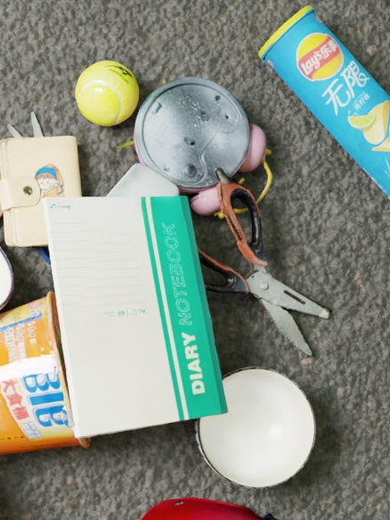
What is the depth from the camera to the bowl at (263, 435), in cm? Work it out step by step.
Opposite edges: (195, 427), (315, 427)
True size across the line of sight ≈ 12.0 cm
Size in pixels = 315 - 195 = 120 px
Focal length ≈ 810 px
Distance = focal length × true size / size in pixels = 810 × 12.0 / 120 = 81.0 cm
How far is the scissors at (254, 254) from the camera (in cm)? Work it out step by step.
Opposite edges: (217, 170), (311, 356)
True size across the line of sight ≈ 20.8 cm
Size in pixels = √((311 - 217)² + (356 - 170)²) = 208 px
Distance = focal length × true size / size in pixels = 810 × 20.8 / 208 = 81.0 cm
